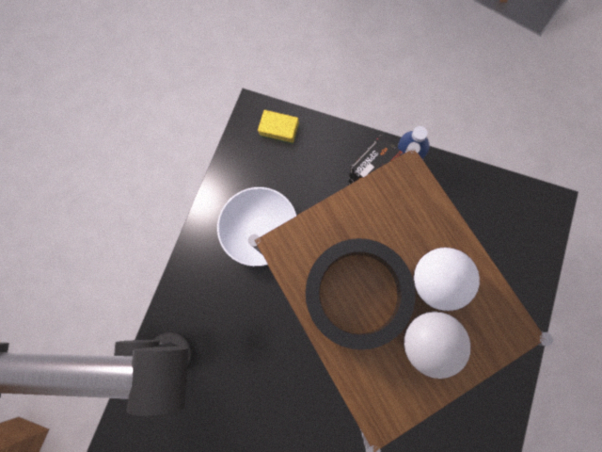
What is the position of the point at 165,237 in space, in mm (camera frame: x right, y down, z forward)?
(-632, 55, 1889)

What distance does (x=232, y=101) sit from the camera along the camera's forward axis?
201.7 centimetres

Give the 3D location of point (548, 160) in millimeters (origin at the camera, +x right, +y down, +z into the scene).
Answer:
(1192, -315, 1830)

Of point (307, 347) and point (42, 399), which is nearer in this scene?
point (307, 347)

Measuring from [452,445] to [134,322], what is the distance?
143.5 centimetres

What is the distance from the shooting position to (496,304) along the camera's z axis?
0.37 metres

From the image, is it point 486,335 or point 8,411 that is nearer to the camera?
point 486,335

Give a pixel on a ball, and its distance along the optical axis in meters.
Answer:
[447, 279], 0.328 meters

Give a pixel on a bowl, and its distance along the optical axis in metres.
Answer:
(249, 220), 1.017 metres

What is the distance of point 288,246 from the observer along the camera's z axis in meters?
0.40

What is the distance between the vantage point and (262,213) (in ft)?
3.34

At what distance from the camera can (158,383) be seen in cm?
57.0

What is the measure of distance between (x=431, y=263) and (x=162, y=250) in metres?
1.71

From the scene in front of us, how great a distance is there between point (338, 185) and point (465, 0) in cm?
168.4

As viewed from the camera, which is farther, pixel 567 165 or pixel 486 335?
pixel 567 165

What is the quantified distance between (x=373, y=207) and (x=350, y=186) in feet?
0.11

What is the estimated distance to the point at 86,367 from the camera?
1.984ft

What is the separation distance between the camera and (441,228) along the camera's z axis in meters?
0.39

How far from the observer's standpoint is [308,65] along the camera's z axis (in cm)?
203.1
